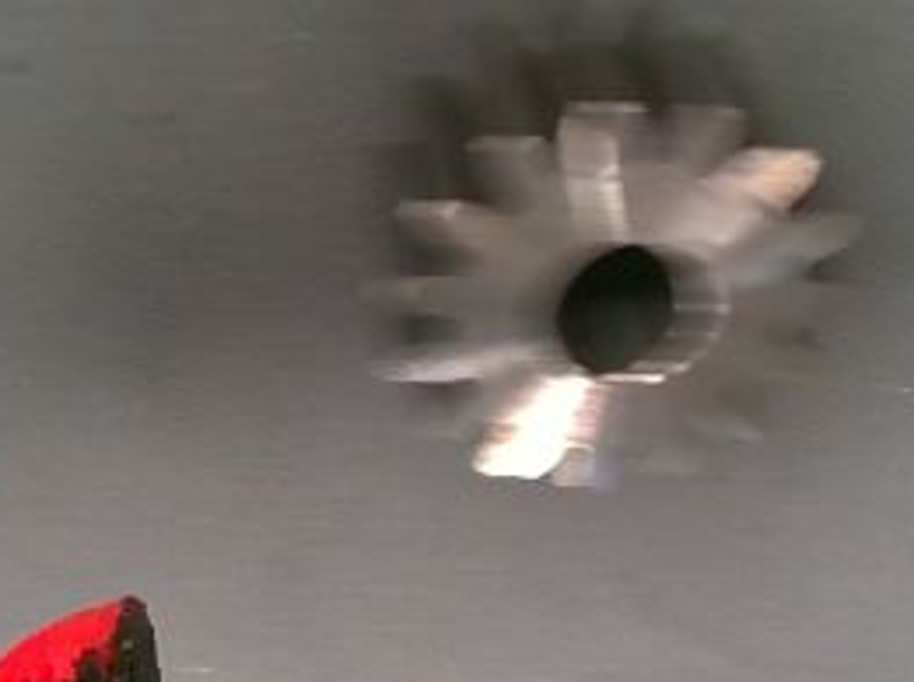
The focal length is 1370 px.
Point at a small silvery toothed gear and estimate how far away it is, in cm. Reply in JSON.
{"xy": [614, 295], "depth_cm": 14.3}
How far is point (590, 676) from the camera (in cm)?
18.7
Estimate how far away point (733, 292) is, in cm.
14.2
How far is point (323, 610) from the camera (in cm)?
17.3
